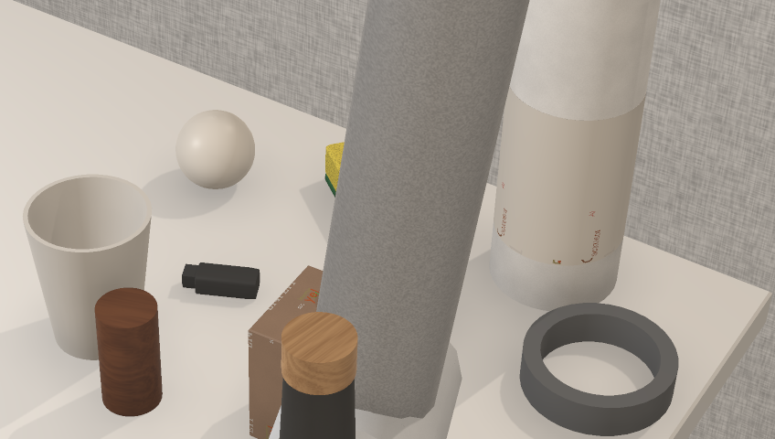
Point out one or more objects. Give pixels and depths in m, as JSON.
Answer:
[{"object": "ball", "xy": [215, 149], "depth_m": 1.213}, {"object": "cylinder", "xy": [129, 351], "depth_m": 1.033}]

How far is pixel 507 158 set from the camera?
1.116m

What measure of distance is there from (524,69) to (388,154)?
299 millimetres

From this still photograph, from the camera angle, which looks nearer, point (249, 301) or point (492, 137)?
point (492, 137)

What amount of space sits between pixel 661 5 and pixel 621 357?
0.458 m

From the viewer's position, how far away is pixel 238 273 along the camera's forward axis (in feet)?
3.786

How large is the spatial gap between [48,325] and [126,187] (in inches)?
4.41

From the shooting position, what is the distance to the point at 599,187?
1.100 metres

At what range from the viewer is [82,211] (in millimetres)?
1106

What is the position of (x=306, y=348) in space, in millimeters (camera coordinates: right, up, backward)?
(-31, -50, -674)

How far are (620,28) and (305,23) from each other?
726mm

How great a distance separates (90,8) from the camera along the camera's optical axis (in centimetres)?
187.2

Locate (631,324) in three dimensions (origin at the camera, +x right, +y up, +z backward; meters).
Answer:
(0.157, -0.067, -1.117)

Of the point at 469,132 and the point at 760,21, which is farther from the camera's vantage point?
the point at 760,21

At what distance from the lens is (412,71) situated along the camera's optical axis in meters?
0.755

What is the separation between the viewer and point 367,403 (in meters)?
0.881

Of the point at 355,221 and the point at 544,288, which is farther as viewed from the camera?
the point at 544,288

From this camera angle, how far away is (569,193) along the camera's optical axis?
109.8 cm
